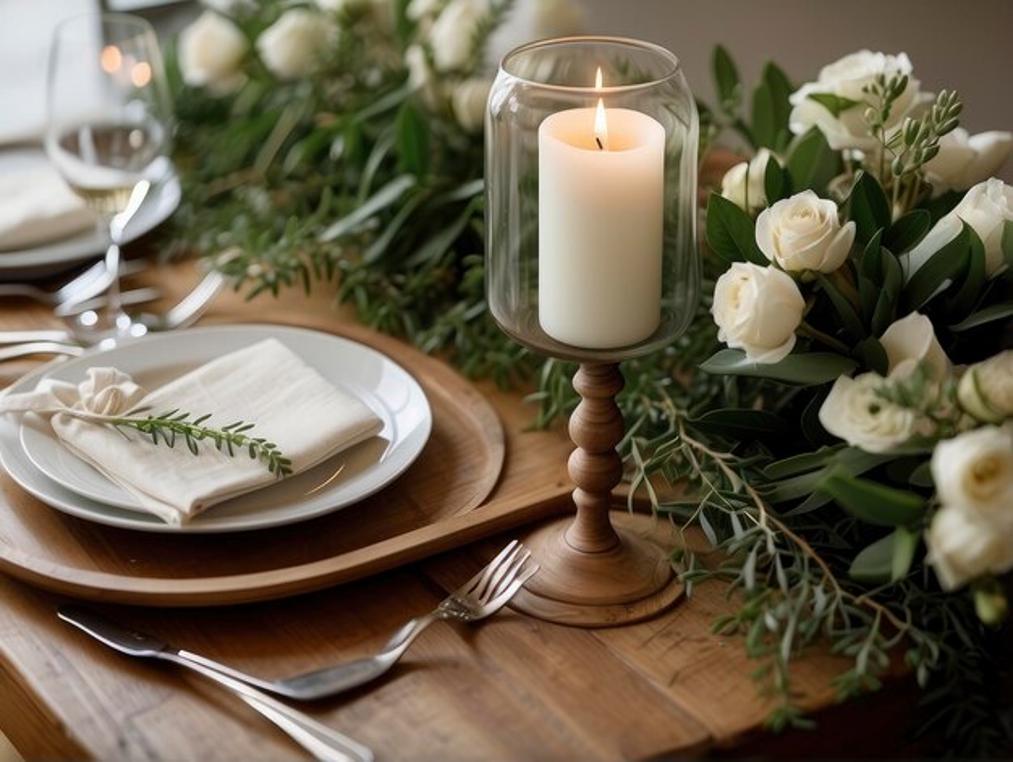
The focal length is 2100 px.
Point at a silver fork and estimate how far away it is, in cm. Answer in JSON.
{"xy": [372, 667], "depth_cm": 112.2}
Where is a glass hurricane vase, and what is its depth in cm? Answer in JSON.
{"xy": [593, 275], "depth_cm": 114.1}
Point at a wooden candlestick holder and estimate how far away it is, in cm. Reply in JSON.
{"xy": [593, 537], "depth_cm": 120.7}
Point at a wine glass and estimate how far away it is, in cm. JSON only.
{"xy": [107, 130], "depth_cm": 151.2}
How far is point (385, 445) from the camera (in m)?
1.302
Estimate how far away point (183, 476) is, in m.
1.222
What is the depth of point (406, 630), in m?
1.150
